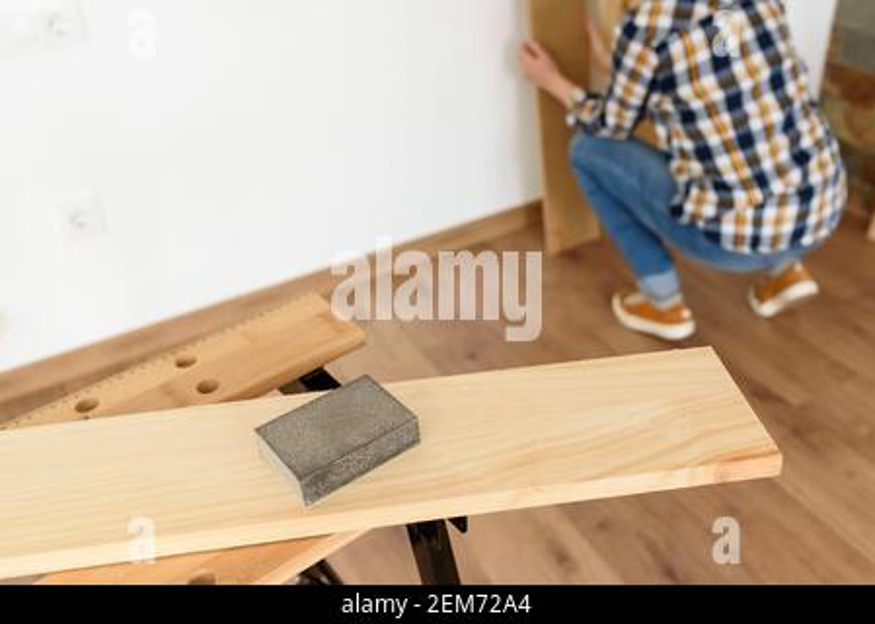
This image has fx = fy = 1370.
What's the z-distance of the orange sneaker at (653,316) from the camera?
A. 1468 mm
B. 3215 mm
B

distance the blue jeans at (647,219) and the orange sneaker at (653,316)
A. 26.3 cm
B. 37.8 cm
A

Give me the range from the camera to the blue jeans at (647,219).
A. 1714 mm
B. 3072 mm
B

